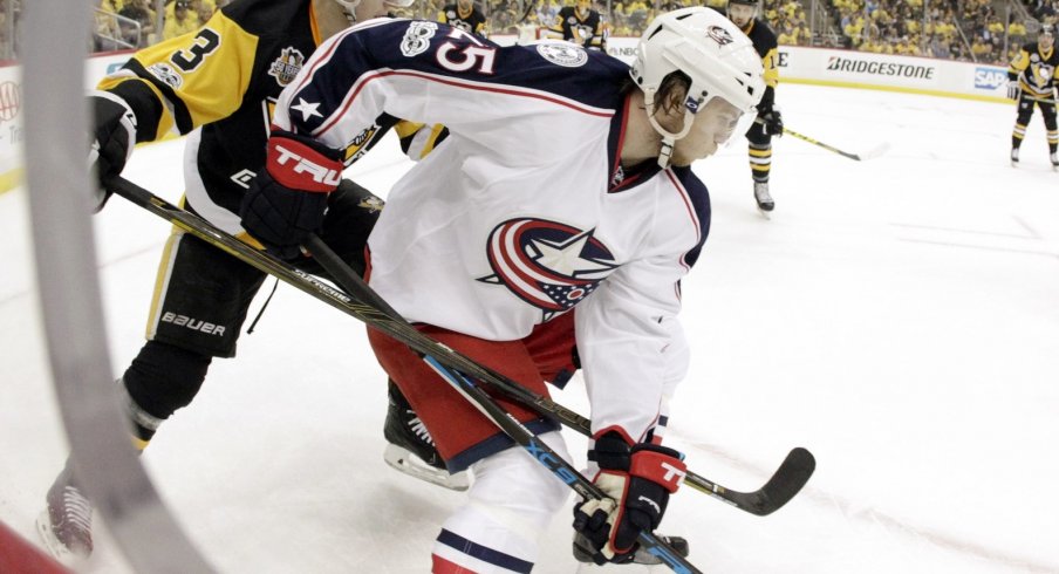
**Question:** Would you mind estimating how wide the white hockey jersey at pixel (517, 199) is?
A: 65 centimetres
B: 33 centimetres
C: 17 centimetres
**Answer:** A

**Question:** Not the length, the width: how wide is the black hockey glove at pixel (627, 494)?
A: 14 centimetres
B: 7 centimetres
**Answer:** A

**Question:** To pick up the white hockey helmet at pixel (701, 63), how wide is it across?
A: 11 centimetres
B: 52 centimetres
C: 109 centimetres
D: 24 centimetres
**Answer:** D

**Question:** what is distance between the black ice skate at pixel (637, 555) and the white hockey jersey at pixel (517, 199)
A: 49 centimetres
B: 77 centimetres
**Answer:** B

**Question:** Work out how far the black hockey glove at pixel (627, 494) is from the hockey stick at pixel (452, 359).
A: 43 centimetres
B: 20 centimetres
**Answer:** A

